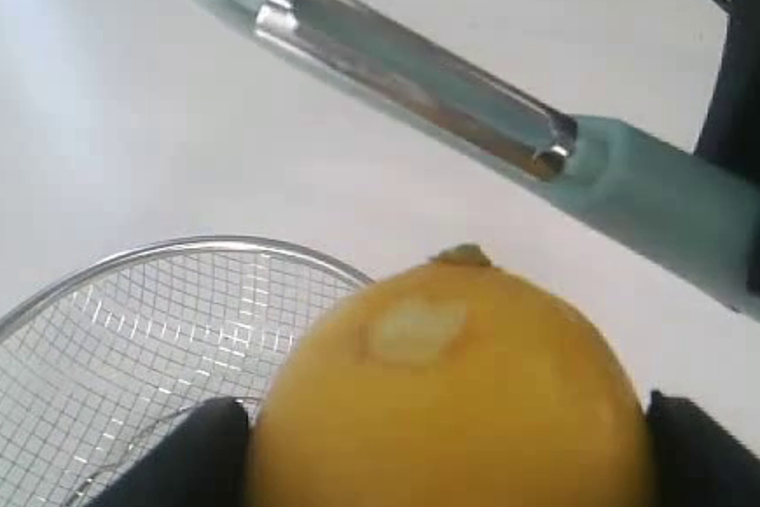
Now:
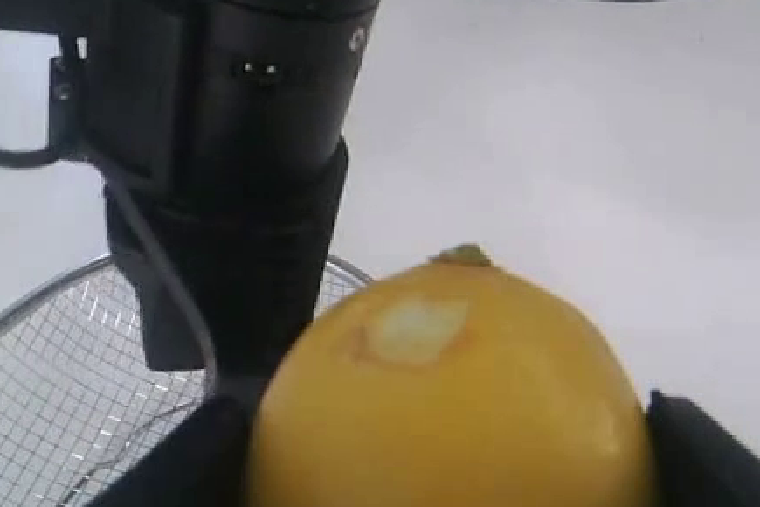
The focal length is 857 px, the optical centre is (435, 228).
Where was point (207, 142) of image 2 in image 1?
moved
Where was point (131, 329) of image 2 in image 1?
[135, 332]
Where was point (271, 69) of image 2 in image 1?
moved
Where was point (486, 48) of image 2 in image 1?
[487, 49]
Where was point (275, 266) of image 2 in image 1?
moved
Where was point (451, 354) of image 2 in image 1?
moved
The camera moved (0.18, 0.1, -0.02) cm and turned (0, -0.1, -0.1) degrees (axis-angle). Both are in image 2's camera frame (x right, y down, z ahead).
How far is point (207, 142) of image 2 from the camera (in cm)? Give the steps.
In image 1: it moved, so can't triangulate
Estimated depth ≈ 20.8 cm
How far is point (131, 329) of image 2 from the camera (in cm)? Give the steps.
In image 1: (135, 332)
Lens distortion: small
With the camera's turn undone = (135, 332) rotated by (0, 0.1, 0.1) degrees = (136, 331)
Shift in x = 136 − 131 = 5 px, too small to triangulate
Estimated depth ≈ 36.3 cm
